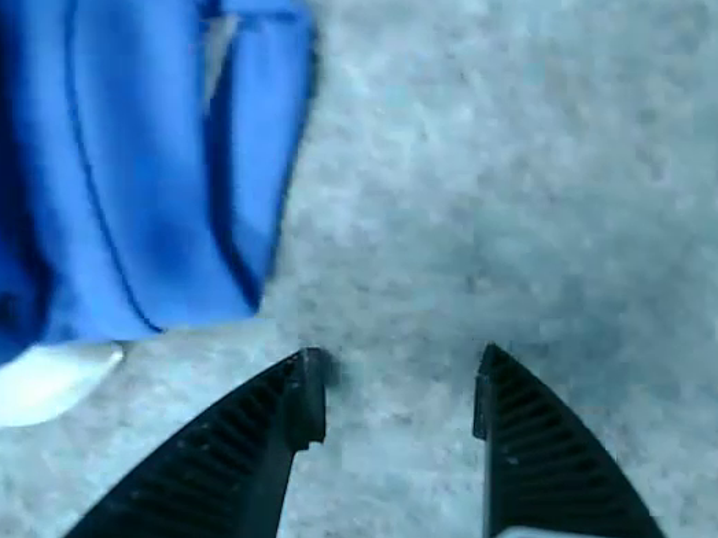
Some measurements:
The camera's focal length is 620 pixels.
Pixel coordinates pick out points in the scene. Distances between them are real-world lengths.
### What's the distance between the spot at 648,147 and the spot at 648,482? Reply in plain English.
A string stretched from the spot at 648,147 to the spot at 648,482 would measure 7.0 cm.

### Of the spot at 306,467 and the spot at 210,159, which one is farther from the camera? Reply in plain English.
Comparing the spot at 306,467 and the spot at 210,159, the more distant object is the spot at 306,467.

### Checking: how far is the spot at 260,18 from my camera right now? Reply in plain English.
The spot at 260,18 lies at roughly 9.6 cm from the camera.

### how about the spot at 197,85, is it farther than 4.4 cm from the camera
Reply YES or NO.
YES

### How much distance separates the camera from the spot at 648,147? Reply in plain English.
The distance from the camera to the spot at 648,147 is 11.0 cm.

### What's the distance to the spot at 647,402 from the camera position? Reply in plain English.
The picture puts the spot at 647,402 at a depth of 12.6 cm.

